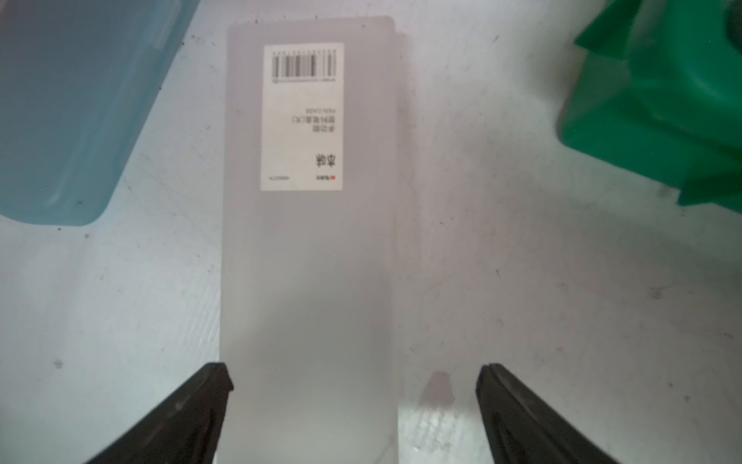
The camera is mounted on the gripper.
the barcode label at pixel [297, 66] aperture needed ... 1.3 cm.
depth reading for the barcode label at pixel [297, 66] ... 11.1 cm.
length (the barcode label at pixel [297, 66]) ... 2.8 cm.
